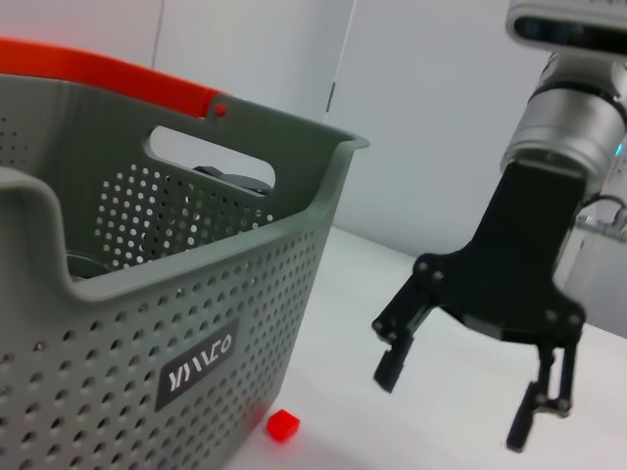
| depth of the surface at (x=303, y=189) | 16 in |
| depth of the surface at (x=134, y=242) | 19 in |
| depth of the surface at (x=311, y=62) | 34 in |
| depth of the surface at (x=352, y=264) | 30 in |
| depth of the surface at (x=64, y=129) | 18 in |
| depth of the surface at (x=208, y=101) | 17 in |
